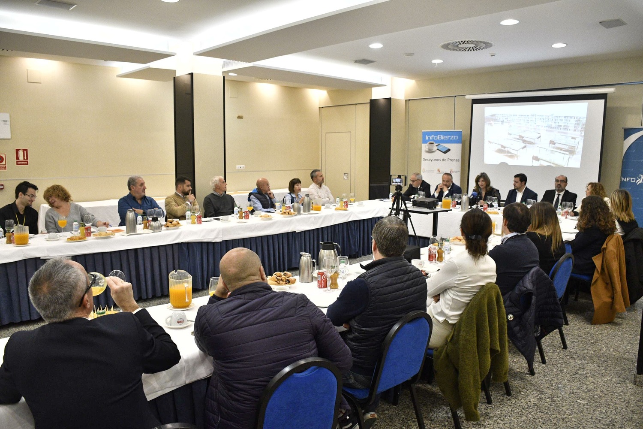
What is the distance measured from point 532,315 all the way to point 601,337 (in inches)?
61.8

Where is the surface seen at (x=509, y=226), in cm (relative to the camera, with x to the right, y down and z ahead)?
(122, 8, 300)

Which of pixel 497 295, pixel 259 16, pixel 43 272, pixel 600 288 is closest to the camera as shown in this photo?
pixel 43 272

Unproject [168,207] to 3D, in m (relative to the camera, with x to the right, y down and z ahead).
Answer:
(-1.79, -0.08, 5.42)

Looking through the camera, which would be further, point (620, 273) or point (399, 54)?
point (399, 54)

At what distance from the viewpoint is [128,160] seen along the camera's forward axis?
8266 millimetres

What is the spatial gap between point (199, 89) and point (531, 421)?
574 cm

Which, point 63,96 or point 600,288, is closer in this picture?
point 600,288

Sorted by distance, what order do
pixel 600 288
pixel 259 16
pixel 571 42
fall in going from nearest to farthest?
1. pixel 600 288
2. pixel 259 16
3. pixel 571 42

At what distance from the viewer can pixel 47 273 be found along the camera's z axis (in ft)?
4.90

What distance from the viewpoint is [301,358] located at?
1722mm

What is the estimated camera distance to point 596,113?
23.6 ft

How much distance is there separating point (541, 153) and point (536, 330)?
562 centimetres

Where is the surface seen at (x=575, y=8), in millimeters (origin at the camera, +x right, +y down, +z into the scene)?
(2474, -2010, 4523)

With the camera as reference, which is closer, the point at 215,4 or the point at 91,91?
the point at 215,4

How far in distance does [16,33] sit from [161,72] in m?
2.60

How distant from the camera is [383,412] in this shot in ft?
8.95

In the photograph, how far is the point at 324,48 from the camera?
21.2 feet

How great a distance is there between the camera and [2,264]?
3.70 metres

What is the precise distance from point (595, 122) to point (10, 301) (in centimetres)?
793

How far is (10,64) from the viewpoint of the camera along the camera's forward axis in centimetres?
704

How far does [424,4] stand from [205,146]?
3957 mm

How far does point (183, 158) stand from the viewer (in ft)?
22.5
